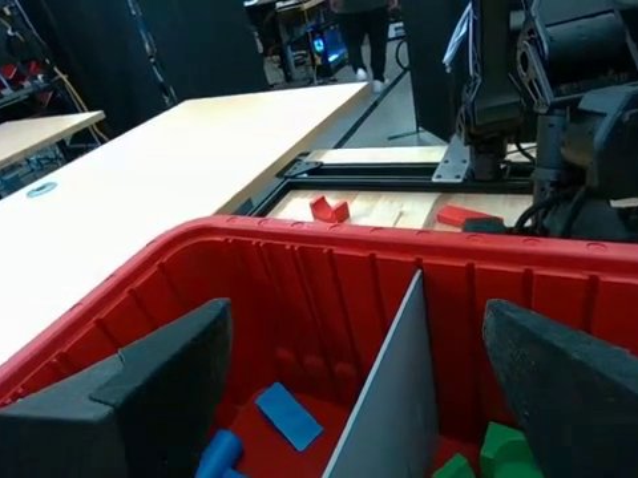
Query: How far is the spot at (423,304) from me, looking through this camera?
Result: About 11 inches from the camera.
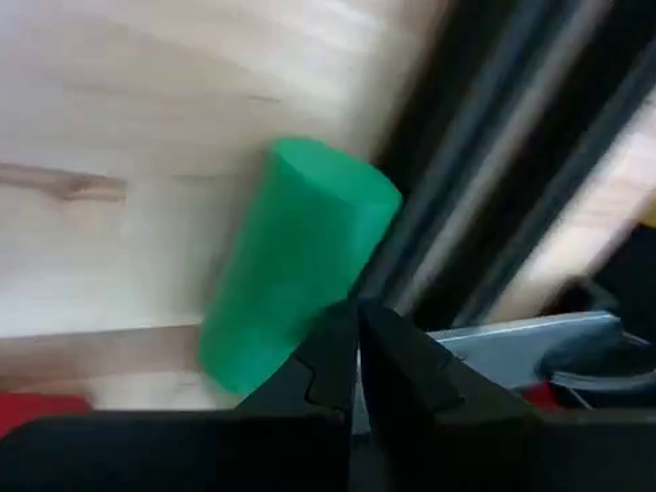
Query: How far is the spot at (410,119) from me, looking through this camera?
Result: About 5 inches from the camera.
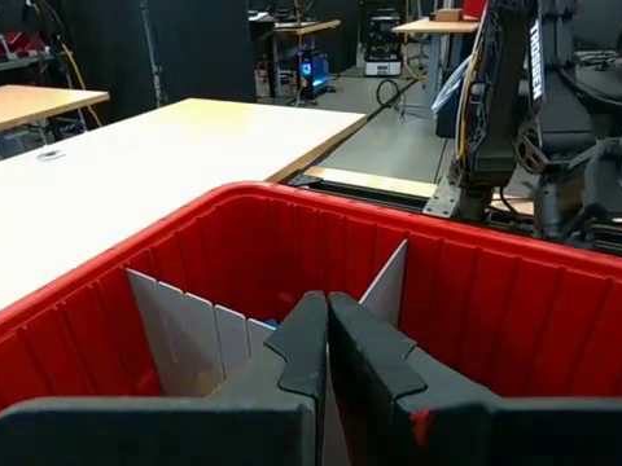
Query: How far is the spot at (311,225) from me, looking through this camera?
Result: About 18 inches from the camera.
